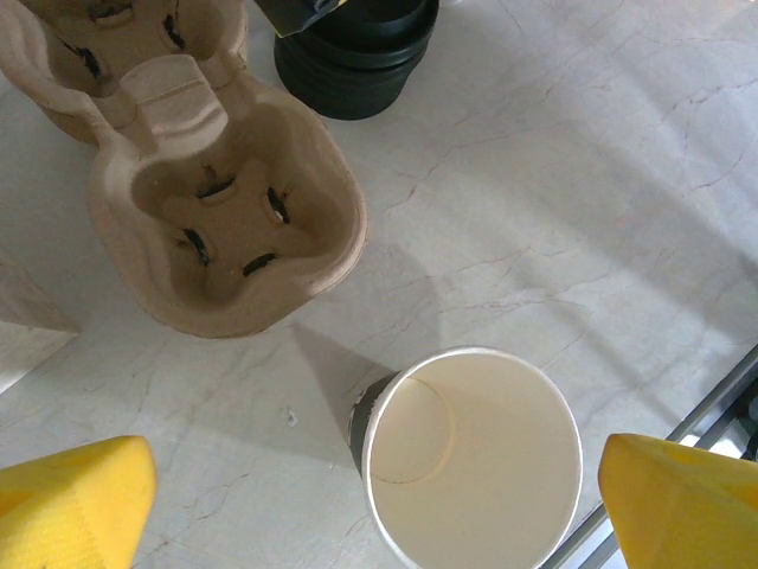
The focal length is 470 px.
The left/right gap between the gripper fingers and the cup at (464, 439) measures 52 mm to the right.
The approach-axis offset between the TCP and the cup at (464, 439) is 132 mm.
